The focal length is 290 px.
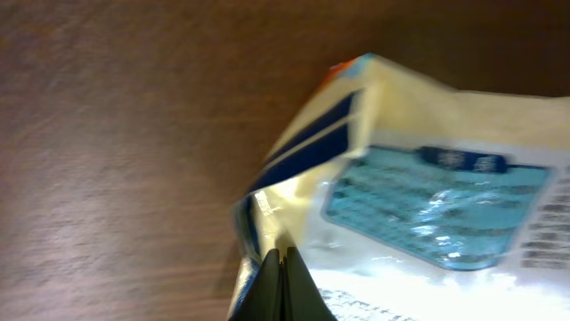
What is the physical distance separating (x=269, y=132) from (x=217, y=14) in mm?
42

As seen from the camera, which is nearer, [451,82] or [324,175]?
[324,175]

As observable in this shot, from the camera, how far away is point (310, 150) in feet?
0.26

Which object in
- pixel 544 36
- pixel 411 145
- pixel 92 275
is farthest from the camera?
pixel 92 275

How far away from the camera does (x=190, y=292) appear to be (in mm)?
136

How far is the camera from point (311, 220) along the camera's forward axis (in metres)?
0.09

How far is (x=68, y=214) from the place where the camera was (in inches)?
4.41

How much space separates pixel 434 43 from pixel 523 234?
0.233 ft

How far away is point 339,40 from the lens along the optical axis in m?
0.10

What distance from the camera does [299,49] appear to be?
0.10 meters

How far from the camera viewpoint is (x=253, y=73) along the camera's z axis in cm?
9.8

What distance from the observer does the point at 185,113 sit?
10.1 cm

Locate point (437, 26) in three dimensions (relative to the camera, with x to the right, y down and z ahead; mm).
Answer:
(52, -46, 98)

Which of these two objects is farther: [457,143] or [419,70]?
[419,70]

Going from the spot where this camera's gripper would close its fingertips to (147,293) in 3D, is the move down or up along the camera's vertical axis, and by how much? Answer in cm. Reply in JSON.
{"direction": "down", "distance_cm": 2.8}

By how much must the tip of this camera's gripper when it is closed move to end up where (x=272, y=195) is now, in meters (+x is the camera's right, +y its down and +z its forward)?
(-0.003, -0.024, -0.011)

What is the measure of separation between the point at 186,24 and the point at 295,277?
8.1 centimetres

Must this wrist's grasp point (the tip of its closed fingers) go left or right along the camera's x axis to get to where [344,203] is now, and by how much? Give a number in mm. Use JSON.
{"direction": "right", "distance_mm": 19}

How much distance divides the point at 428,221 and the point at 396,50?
0.191ft

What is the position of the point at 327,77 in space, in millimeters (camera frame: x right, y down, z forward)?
(14, -29, 101)

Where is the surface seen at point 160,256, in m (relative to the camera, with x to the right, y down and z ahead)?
(-0.055, 0.041, 0.125)

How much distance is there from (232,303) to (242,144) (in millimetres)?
84

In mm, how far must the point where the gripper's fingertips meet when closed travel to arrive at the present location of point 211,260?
48

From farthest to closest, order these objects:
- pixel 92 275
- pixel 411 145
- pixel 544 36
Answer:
pixel 92 275
pixel 544 36
pixel 411 145

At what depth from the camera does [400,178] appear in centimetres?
8.5

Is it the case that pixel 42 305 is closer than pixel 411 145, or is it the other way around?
pixel 411 145
